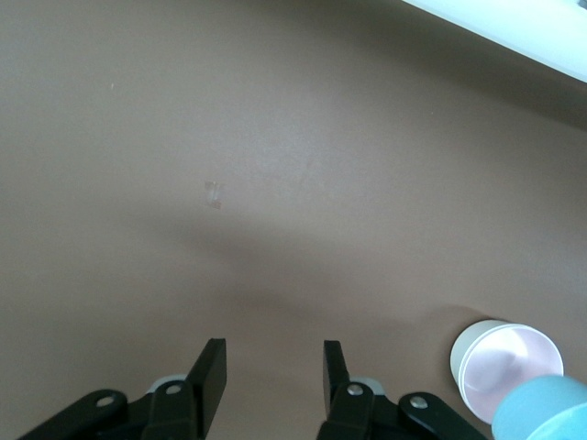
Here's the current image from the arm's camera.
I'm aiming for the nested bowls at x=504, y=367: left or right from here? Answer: right
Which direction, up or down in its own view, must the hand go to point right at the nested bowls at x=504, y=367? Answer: down
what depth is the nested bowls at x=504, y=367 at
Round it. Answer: ~44cm
